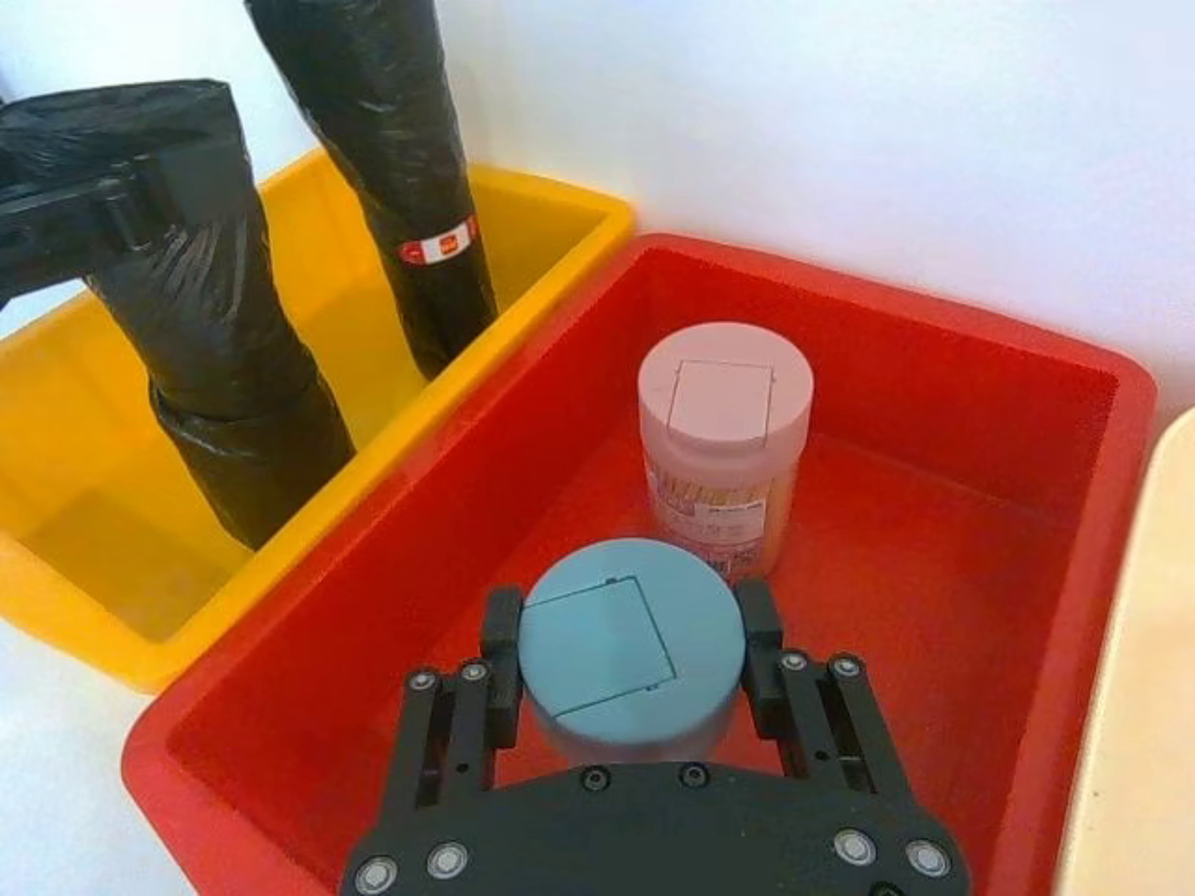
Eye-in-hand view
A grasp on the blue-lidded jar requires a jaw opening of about 4.6 cm.
